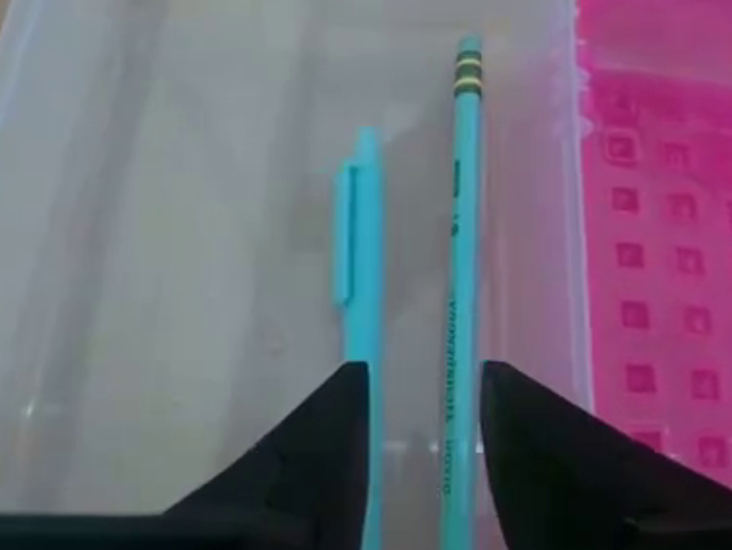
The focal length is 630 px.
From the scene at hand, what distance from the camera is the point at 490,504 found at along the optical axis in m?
0.14

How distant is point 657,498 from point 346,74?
152 mm

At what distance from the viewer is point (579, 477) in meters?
0.07

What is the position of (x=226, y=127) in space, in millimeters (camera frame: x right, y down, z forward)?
(-39, -41, 176)

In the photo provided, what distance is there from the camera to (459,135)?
0.545 ft

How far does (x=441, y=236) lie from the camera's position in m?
0.17

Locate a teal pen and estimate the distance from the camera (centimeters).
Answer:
(352, 236), 16.1 centimeters

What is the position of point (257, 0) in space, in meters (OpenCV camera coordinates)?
(-0.033, -0.083, 0.191)

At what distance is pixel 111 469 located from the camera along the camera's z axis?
14.2 centimetres

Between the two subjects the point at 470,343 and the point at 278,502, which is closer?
the point at 278,502

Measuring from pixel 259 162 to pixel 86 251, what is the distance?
51mm

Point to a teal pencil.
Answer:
[459,294]

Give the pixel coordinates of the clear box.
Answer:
(107, 216)

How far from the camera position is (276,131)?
17.7cm

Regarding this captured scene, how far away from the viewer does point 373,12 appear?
0.19 m

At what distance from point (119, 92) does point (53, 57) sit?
1.8cm

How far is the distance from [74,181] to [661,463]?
0.502 ft

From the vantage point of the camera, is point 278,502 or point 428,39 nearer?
point 278,502

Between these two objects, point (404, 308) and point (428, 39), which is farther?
point (428, 39)

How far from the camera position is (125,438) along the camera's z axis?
0.474 feet
